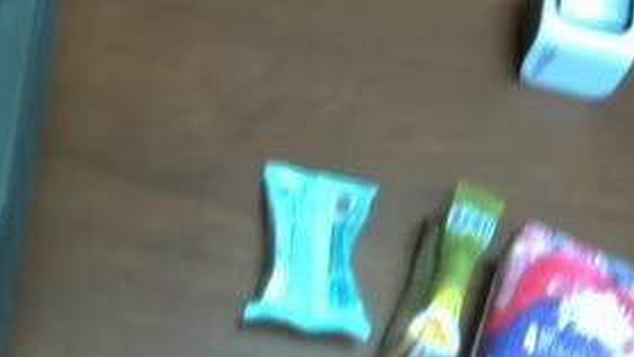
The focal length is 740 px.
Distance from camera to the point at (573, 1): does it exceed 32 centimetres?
yes
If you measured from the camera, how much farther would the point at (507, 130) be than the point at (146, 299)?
about 15.9 centimetres
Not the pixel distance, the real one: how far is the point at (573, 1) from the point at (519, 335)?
about 32.8 centimetres
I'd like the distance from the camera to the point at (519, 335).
about 49.7 centimetres
